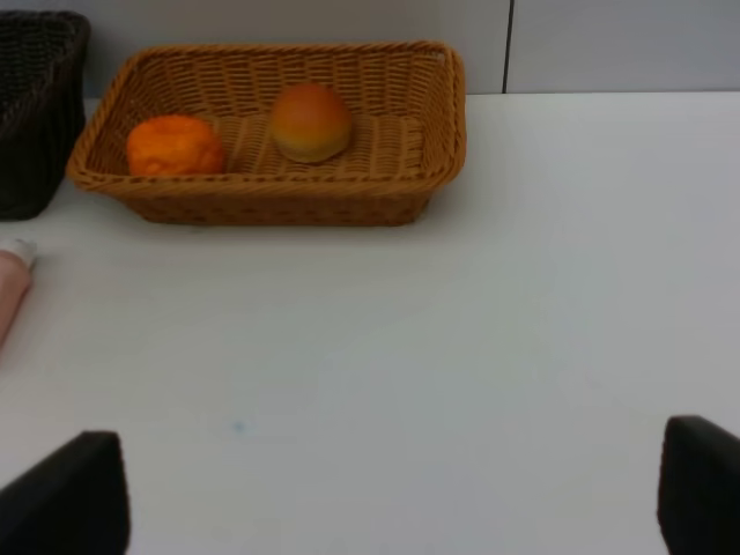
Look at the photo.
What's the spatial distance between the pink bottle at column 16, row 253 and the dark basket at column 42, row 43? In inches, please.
8.7 inches
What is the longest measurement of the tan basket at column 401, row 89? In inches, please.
11.4 inches
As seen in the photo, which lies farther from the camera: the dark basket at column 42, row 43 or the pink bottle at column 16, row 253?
the dark basket
